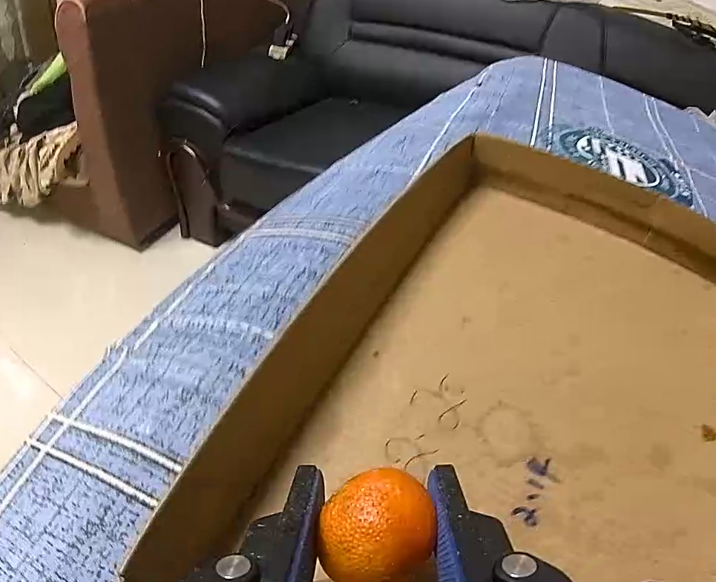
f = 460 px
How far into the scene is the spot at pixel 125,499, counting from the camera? 13.0 cm
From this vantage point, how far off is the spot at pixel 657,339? 19.8 cm
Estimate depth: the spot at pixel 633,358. 18.8 cm
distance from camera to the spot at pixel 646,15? 103.0 cm
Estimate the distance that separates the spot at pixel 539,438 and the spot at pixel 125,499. 15.3 cm
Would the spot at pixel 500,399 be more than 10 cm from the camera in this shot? yep
